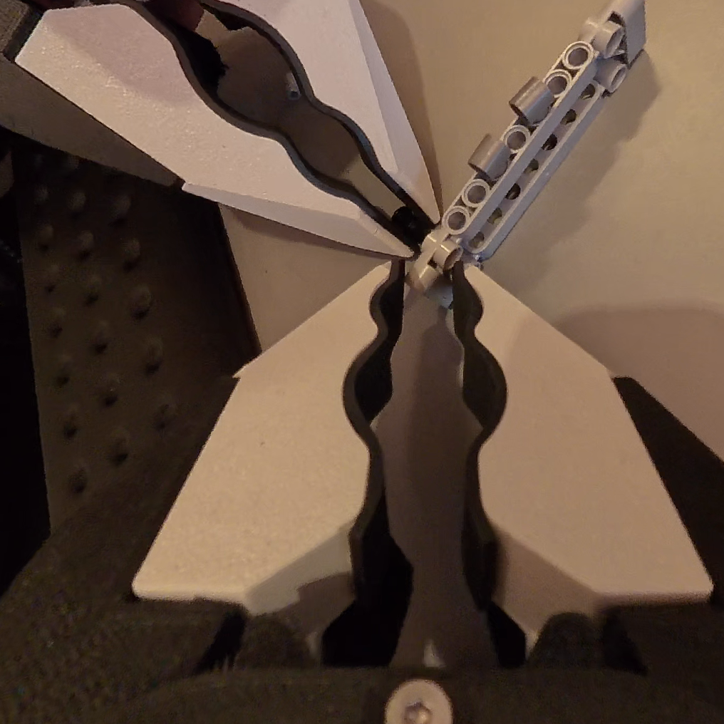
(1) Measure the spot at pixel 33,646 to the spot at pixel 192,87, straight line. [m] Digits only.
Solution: 0.12
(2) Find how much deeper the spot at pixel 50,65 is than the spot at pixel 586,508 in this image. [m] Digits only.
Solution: 0.06
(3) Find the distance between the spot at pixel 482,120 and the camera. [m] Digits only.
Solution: 0.17
